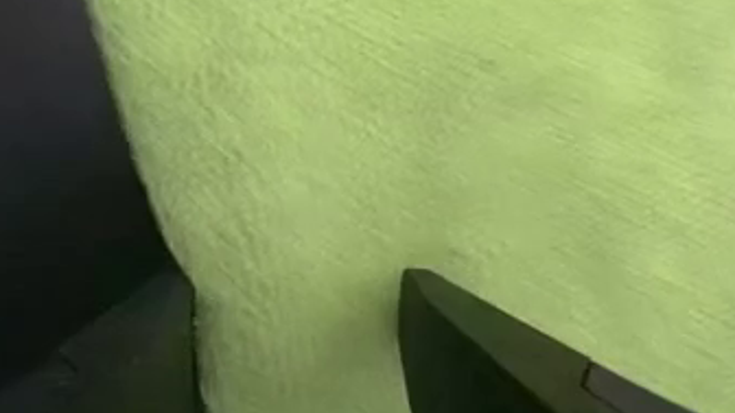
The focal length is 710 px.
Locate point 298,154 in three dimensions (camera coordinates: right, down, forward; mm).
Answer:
(-11, -8, 110)

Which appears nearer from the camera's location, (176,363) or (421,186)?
(176,363)

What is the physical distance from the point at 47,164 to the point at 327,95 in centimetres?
4.5

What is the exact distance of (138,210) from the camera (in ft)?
0.35

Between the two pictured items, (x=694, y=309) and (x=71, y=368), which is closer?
(x=71, y=368)

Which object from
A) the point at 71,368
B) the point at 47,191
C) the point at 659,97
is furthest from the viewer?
the point at 659,97

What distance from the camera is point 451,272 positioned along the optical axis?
0.391 ft

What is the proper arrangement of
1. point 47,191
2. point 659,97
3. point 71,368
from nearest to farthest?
1. point 71,368
2. point 47,191
3. point 659,97

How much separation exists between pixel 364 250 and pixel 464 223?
17 mm

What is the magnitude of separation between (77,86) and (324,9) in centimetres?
4.0

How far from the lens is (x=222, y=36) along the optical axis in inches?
4.19

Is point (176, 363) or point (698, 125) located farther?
point (698, 125)

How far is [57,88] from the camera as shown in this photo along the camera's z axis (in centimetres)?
10.2

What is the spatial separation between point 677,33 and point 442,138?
45 millimetres

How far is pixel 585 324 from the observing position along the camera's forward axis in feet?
0.42

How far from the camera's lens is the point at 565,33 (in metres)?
0.12

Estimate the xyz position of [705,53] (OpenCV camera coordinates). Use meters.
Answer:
(0.056, -0.026, 0.132)

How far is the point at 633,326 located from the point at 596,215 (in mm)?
20

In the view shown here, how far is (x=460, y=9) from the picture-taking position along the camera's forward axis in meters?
0.12

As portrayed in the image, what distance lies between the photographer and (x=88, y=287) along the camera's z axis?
4.11 inches

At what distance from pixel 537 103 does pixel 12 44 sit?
84 millimetres

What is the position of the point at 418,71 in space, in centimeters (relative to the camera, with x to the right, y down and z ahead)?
(0.8, -2.2, 11.6)

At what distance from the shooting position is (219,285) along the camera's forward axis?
10.6 cm
